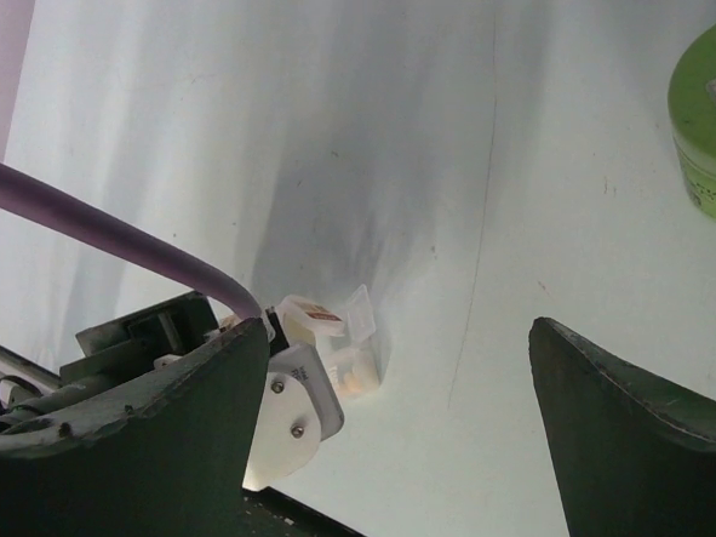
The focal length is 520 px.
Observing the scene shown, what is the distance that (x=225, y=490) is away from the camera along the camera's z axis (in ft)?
0.379

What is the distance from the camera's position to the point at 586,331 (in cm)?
26.2

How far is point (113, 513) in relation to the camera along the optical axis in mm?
72

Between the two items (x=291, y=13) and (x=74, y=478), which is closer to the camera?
(x=74, y=478)

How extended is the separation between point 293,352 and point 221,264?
9.29 inches

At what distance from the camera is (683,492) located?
6.6 cm

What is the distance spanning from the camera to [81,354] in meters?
0.545

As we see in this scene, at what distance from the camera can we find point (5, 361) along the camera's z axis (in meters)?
0.637

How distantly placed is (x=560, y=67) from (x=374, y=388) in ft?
0.731

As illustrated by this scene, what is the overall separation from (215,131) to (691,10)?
1.175 ft

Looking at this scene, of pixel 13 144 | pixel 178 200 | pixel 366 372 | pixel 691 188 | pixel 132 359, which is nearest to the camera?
pixel 691 188

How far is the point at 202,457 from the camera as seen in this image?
10.3 cm

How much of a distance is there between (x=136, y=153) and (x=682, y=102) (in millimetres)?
492

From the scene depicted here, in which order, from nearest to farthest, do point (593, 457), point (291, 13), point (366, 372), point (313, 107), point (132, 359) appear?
point (593, 457), point (132, 359), point (366, 372), point (313, 107), point (291, 13)

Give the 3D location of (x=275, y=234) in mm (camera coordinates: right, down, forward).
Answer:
(-61, -26, 402)

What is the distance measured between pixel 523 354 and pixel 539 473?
63 millimetres

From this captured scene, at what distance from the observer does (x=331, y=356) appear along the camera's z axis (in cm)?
35.7

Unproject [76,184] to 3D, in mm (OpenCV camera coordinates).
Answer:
(-302, -90, 586)

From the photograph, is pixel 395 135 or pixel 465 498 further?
pixel 395 135

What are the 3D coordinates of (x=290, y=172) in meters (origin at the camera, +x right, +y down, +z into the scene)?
(-0.050, -0.072, 0.401)

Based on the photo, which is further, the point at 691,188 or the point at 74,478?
the point at 691,188

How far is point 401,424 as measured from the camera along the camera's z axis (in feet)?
1.056

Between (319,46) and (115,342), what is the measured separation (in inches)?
10.08
